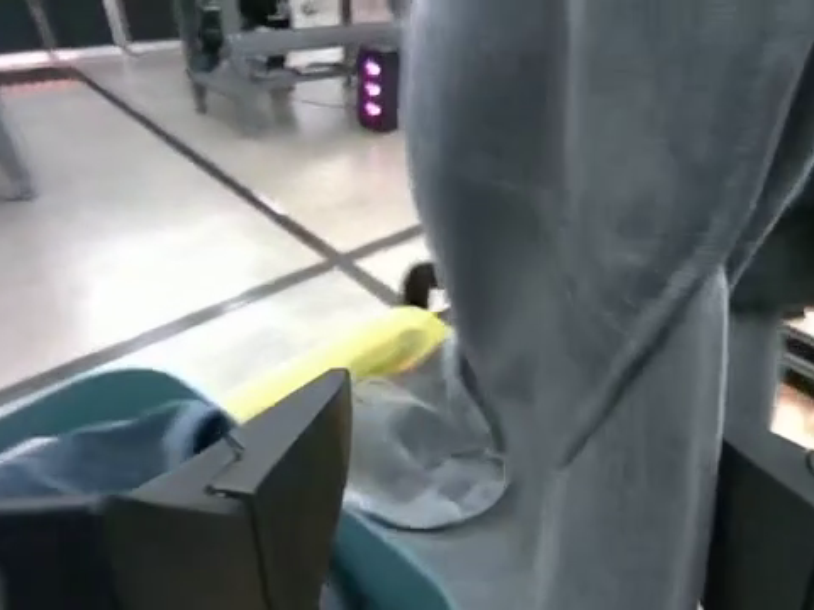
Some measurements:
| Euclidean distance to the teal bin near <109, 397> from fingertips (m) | 0.31 |
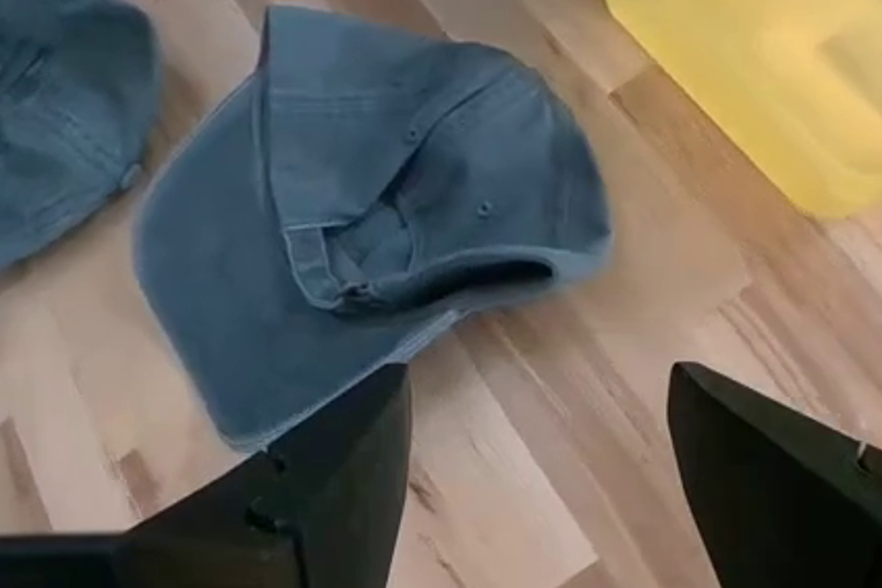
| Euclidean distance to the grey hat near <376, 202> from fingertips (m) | 0.25 |
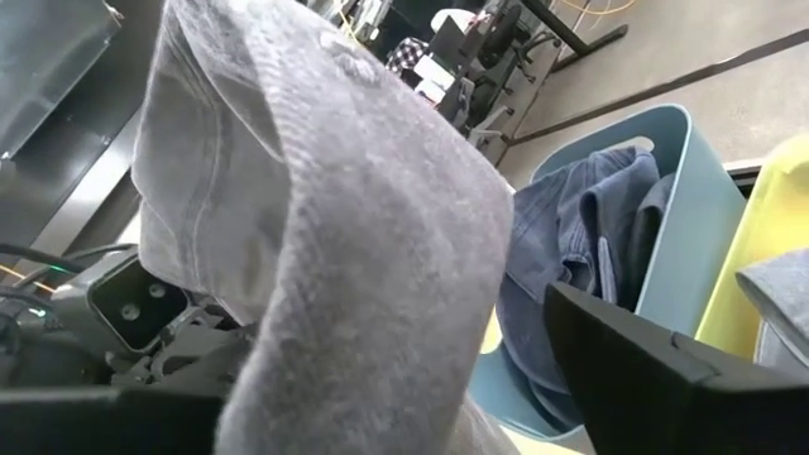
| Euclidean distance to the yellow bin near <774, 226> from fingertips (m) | 0.29 |
